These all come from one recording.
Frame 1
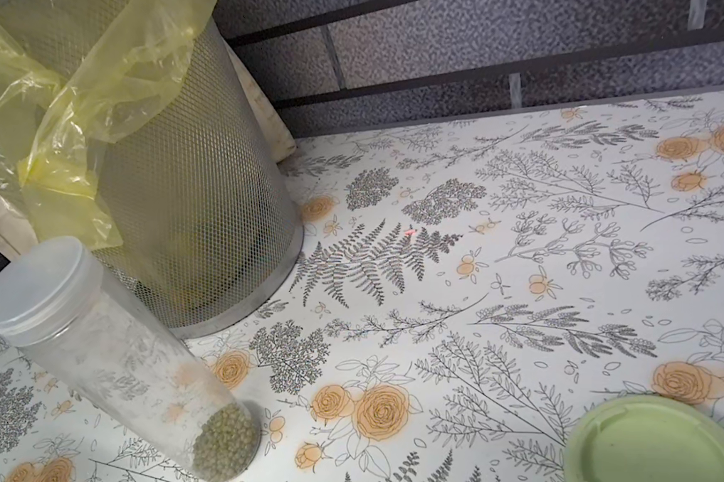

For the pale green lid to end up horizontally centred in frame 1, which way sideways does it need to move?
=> left
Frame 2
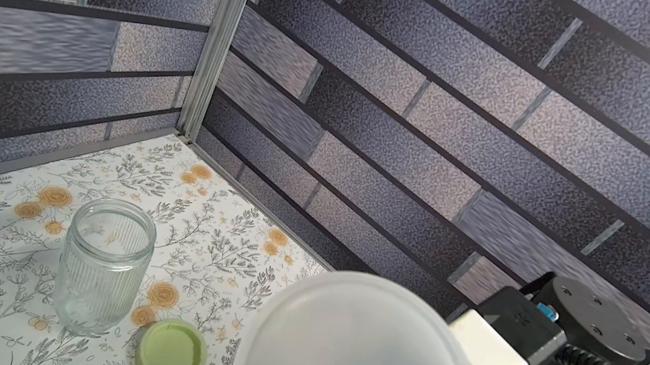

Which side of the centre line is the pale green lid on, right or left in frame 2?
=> left
